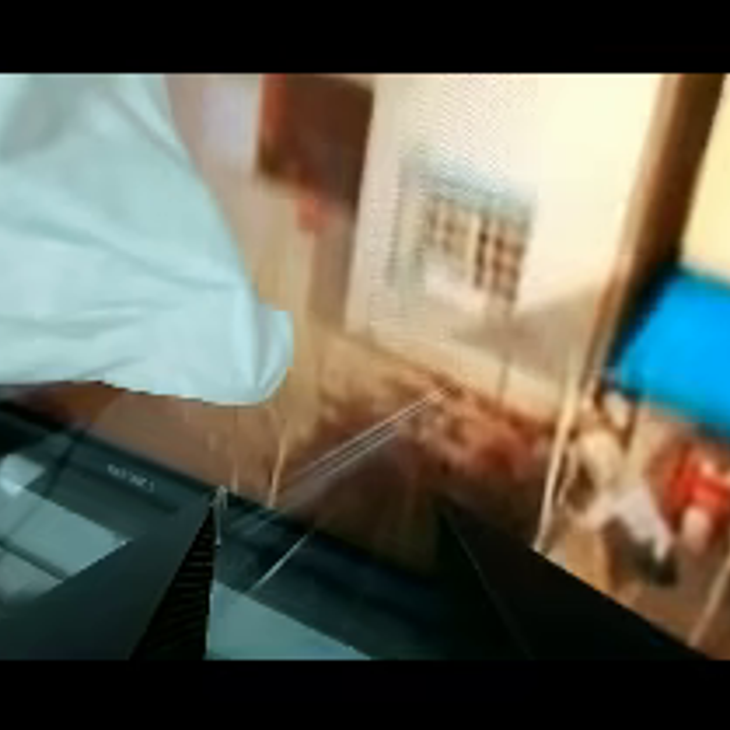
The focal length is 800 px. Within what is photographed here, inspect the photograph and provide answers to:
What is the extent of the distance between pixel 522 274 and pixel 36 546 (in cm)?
27.8

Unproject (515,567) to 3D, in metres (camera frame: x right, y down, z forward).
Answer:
(0.029, 0.039, 0.152)

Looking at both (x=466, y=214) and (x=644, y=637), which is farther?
(x=466, y=214)

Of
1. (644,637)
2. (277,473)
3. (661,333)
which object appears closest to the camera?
(644,637)

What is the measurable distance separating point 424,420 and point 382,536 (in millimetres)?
54

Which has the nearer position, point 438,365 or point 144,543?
point 144,543

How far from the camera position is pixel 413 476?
1.009 feet

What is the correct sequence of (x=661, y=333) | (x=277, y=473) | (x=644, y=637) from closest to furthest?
(x=644, y=637) < (x=661, y=333) < (x=277, y=473)

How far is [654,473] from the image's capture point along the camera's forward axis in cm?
26.3

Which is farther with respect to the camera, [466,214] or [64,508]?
[64,508]

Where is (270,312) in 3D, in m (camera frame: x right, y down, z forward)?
(-0.038, -0.021, 0.323)

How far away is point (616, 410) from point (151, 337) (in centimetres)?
19.7

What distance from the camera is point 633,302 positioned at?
0.255 meters

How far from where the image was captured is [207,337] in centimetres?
33.8

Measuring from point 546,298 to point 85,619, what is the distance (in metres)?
0.187

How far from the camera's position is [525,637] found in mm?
134

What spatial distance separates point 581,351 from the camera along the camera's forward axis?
0.266 m

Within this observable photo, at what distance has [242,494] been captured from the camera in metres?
0.350

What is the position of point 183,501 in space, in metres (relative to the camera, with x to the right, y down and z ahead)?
(-0.082, 0.062, 0.357)

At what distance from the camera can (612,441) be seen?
0.267 metres

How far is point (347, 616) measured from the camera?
0.324 metres

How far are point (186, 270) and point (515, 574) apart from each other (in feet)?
0.737

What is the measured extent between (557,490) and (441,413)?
1.92 inches
